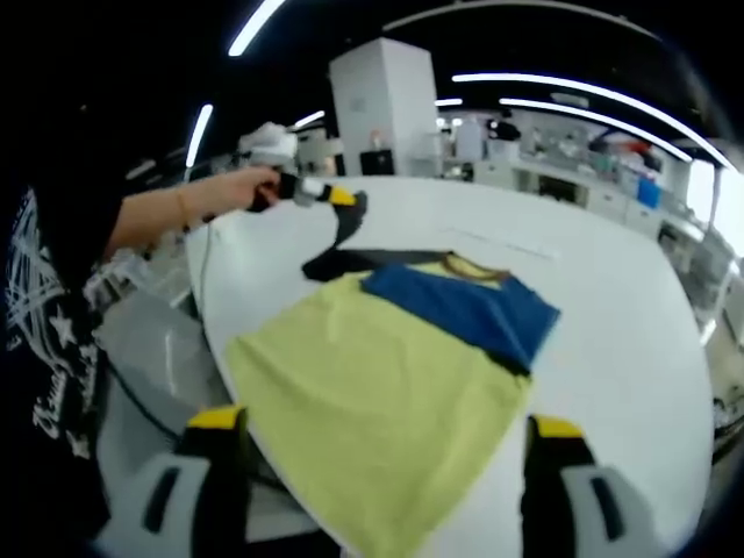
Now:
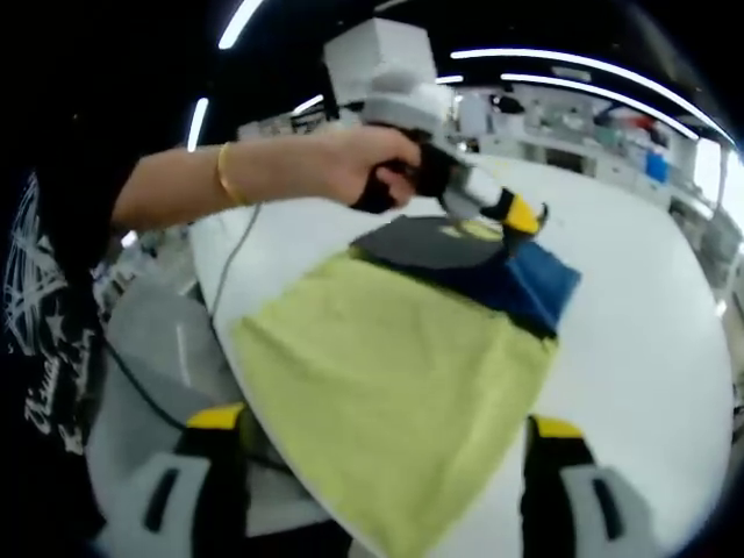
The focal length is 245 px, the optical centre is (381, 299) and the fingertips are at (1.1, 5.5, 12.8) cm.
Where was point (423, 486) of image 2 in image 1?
[403, 501]
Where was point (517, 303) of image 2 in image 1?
[495, 340]
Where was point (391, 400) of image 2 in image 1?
[374, 423]
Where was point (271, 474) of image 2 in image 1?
[264, 489]
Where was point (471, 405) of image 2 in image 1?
[448, 431]
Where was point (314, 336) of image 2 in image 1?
[305, 360]
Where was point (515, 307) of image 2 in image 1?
[492, 344]
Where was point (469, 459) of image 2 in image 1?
[445, 479]
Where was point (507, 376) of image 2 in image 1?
[482, 408]
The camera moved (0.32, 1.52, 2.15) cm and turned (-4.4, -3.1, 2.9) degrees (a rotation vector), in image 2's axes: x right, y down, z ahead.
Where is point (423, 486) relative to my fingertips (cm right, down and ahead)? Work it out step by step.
Same point in image 1: (403, 501)
Lens distortion: too large to triangulate
Estimated depth: about 14.0 cm
Right of the camera: about 3.1 cm
Down from the camera: about 13.9 cm
From the fingertips = (right, down, depth) - fingertips = (3.1, 13.9, 14.0) - (1.1, 5.5, 12.8) = (2.0, 8.4, 1.2) cm
Between the fingers? no
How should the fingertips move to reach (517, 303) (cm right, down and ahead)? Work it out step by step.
Same point in image 1: (495, 340)
Lens distortion: too large to triangulate
Estimated depth: about 24.5 cm
Right of the camera: about 15.3 cm
Down from the camera: about 0.5 cm
From the fingertips = (right, down, depth) - fingertips = (15.3, 0.5, 24.5) - (1.1, 5.5, 12.8) = (14.2, -5.0, 11.7) cm
Between the fingers? no
